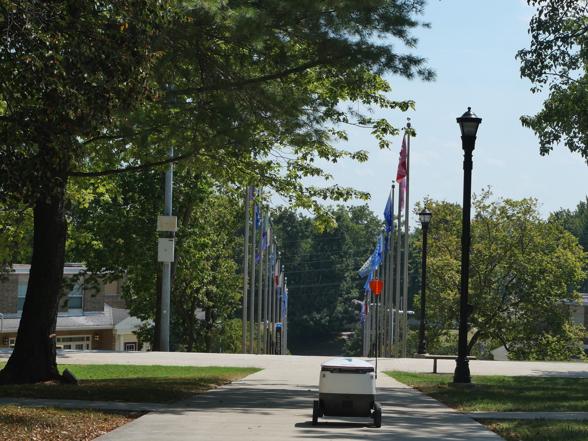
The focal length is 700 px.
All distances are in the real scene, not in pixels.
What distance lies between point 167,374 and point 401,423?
9.89 m

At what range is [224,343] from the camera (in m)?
53.9

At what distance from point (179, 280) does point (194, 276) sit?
5158mm

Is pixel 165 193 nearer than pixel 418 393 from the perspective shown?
No

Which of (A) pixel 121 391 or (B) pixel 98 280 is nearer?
(A) pixel 121 391

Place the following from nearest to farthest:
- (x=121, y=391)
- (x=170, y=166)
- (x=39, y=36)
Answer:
(x=39, y=36) → (x=121, y=391) → (x=170, y=166)

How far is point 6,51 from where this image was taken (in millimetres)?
9202

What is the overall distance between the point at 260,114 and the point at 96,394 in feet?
20.0

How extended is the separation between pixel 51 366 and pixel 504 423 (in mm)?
9479

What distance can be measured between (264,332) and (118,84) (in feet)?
115

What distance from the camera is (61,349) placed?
2906cm

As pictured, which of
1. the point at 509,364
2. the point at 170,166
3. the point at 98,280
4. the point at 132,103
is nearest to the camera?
the point at 132,103

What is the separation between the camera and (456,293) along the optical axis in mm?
42145

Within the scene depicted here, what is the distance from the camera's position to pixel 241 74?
45.6 ft

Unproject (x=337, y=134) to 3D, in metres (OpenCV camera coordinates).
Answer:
(0.93, -1.84, 14.96)

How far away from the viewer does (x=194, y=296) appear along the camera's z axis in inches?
1750

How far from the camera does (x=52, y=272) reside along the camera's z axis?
47.6 feet

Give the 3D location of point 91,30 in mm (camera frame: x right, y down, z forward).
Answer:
(-2719, -2557, 9600)

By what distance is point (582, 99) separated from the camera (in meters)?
18.5

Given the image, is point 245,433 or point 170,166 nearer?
point 245,433

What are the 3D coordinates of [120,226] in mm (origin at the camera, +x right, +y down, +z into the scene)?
(-7824, 297, 31929)

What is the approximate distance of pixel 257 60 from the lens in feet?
45.2

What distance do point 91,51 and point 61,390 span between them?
21.2ft
